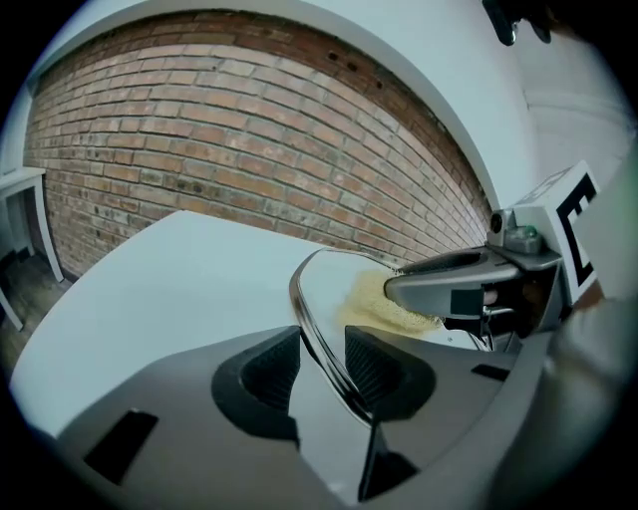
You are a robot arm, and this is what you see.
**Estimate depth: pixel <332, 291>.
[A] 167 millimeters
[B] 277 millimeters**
B

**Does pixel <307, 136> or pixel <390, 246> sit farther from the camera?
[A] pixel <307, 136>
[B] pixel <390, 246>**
B

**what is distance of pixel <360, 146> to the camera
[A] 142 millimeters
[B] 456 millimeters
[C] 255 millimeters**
B

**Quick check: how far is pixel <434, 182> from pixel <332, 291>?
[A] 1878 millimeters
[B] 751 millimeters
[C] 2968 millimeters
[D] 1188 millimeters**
B

